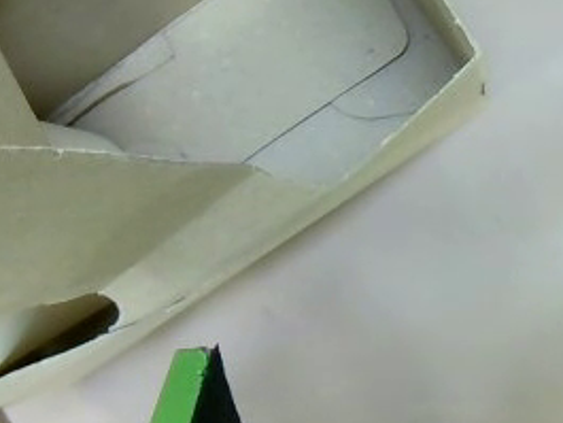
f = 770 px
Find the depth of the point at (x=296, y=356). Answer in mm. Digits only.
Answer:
248
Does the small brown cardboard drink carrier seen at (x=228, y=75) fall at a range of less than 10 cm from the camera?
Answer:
no
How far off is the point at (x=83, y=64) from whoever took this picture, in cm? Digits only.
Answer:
25.1
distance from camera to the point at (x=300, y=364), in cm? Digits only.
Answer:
24.8
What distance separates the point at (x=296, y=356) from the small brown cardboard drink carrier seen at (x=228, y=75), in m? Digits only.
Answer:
0.095
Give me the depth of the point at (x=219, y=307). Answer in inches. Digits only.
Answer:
10.1
